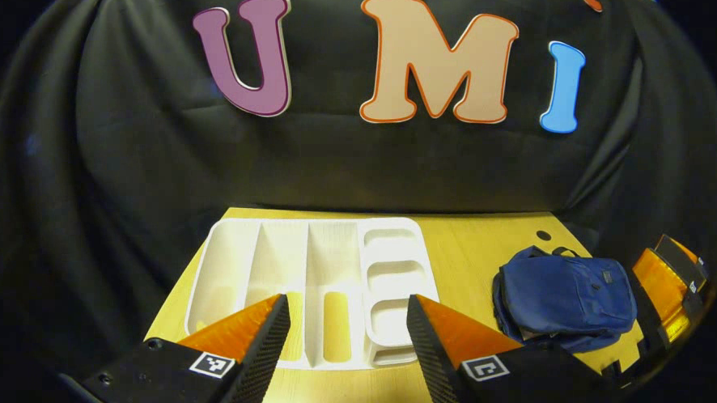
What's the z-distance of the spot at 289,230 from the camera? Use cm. approximately 44 cm
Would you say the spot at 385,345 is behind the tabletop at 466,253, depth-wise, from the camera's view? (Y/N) N
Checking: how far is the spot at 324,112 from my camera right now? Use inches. approximately 20 in
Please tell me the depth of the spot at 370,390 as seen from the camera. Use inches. approximately 12 in
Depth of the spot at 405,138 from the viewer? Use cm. approximately 55 cm
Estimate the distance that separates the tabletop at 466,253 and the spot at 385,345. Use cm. approximately 42 cm
